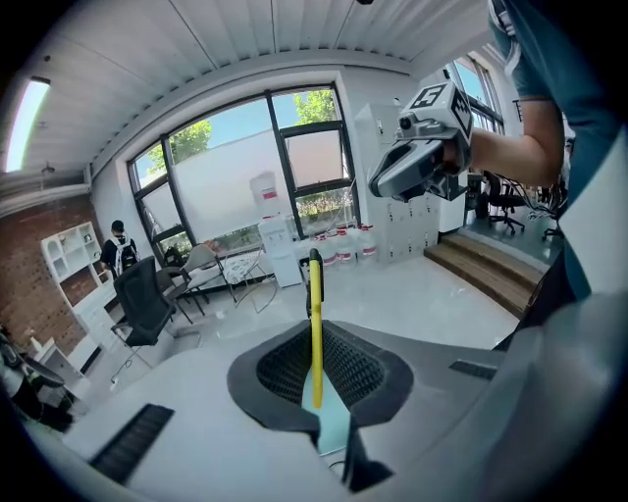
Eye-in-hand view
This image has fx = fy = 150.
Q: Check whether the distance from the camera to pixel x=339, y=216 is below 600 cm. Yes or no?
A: yes
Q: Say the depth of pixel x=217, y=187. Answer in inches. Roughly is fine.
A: around 88 in
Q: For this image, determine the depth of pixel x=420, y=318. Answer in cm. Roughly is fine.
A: around 123 cm
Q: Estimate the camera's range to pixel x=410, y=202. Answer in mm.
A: around 1844 mm
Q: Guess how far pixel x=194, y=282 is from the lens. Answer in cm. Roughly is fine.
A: around 172 cm
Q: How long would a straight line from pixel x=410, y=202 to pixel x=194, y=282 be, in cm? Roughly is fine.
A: around 326 cm
